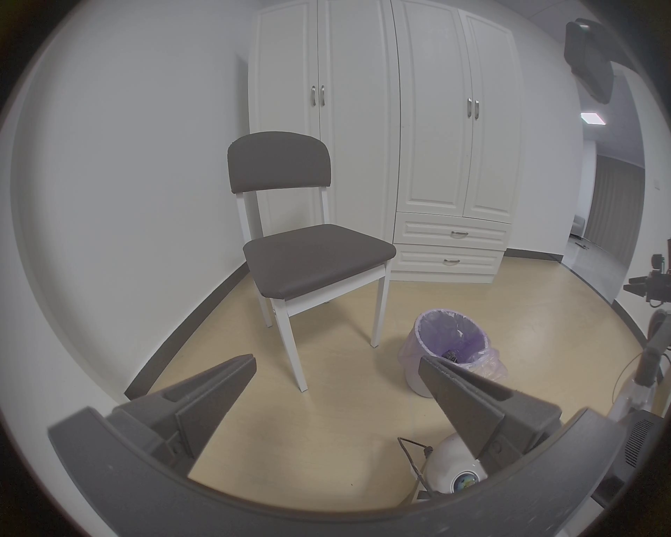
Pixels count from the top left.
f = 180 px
What depth does the camera see the point at column 271, row 405 at?
=> Close to 49.3 cm.
What depth does the camera see the point at column 413, row 216 at?
=> Close to 92.2 cm.
What depth does the camera see the point at column 345, row 238 at?
=> Close to 56.6 cm.
What depth does the camera see the point at column 472, row 361 at?
=> Close to 36.2 cm.
What depth does the camera see the point at column 405, row 210 at?
=> Close to 91.4 cm.
What depth does the camera see the point at column 369, row 385 at?
=> Close to 56.0 cm.
